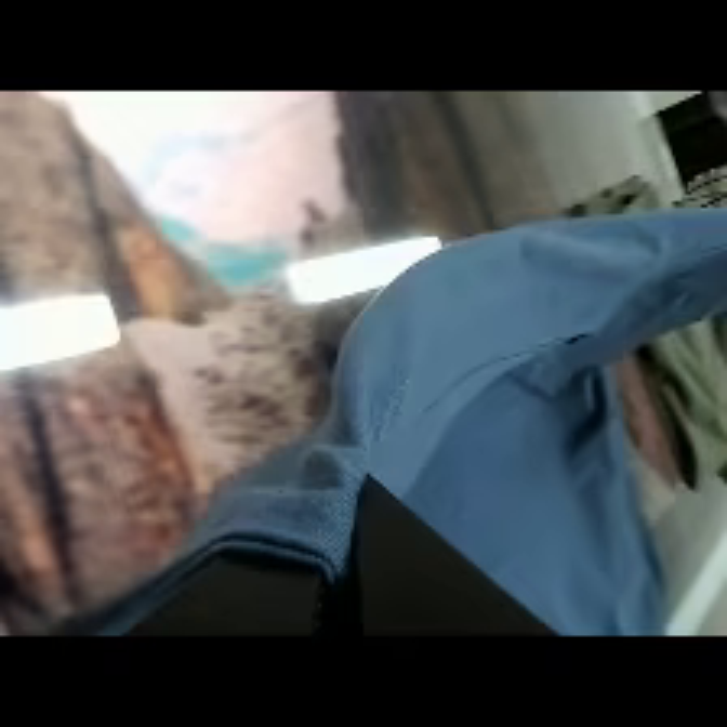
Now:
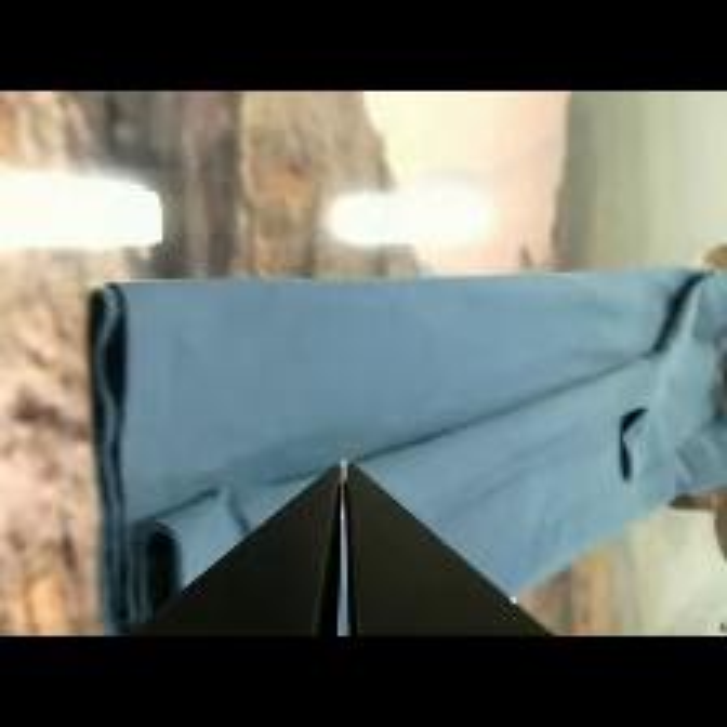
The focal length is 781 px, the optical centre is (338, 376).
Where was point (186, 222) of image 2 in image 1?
out of view
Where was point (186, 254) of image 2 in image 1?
out of view
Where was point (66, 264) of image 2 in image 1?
out of view
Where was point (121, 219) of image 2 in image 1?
out of view
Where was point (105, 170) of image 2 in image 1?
out of view
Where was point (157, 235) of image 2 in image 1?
out of view
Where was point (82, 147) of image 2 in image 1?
out of view
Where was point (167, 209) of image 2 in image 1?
out of view
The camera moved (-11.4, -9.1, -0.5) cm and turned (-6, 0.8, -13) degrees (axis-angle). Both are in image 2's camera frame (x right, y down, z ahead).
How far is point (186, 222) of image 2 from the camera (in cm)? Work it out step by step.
In image 1: out of view, so can't triangulate
Estimated depth: about 29.6 cm
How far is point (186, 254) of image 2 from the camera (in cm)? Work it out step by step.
In image 1: out of view, so can't triangulate
Estimated depth: about 29.6 cm
